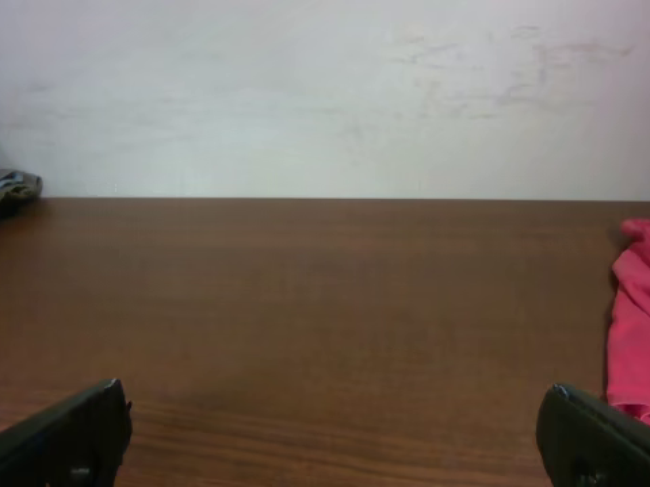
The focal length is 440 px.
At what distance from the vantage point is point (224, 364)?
354 mm

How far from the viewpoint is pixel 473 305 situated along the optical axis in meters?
0.397

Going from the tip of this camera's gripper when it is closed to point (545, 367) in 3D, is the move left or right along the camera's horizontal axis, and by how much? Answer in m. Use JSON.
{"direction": "right", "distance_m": 0.163}

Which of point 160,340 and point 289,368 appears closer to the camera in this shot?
point 289,368

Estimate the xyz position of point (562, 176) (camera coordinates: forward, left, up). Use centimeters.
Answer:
(57.7, -31.8, 9.0)

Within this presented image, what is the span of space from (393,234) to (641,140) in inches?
13.31

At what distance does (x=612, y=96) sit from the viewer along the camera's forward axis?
0.524m

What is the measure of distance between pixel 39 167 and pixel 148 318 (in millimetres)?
452

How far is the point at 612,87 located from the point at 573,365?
37.8 cm

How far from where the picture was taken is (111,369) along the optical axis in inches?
14.15

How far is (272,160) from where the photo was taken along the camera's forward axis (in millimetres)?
636

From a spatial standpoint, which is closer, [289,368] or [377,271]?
[289,368]

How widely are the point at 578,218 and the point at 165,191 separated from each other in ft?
1.916

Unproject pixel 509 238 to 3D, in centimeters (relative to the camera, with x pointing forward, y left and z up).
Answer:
(50.0, -21.3, 0.6)

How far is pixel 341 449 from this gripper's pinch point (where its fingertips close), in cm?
20.7

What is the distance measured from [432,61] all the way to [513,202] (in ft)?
0.700

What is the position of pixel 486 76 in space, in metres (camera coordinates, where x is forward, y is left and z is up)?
(0.539, -0.201, 0.208)

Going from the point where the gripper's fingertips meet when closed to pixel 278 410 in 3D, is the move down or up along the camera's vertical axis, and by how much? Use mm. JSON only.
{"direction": "down", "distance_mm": 83}

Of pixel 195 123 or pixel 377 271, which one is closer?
pixel 377 271

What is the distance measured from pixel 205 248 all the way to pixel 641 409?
445 millimetres

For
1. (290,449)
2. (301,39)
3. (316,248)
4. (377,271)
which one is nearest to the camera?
(290,449)

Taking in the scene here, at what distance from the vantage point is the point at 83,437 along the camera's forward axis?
0.079 m

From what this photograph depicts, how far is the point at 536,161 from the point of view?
574 millimetres

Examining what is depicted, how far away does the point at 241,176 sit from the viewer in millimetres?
656

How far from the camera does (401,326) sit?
379 millimetres

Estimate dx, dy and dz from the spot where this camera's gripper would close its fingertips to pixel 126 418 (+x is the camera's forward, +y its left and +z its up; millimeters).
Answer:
(1, 45, -4)

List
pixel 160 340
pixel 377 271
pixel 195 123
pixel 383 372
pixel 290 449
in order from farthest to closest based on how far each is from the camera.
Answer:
pixel 195 123, pixel 377 271, pixel 160 340, pixel 383 372, pixel 290 449
